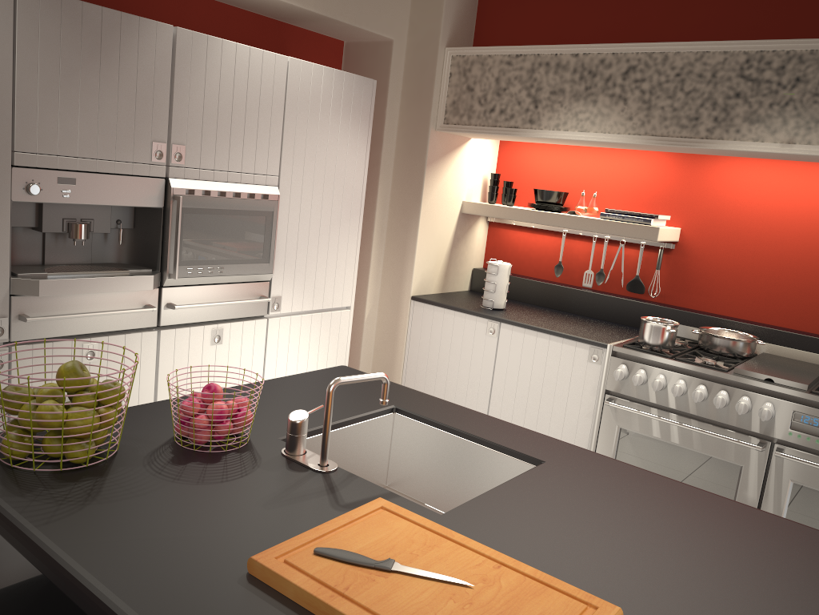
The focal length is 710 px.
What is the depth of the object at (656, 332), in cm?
381.5
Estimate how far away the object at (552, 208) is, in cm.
469.5
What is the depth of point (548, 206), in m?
4.684
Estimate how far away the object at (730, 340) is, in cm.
390.5
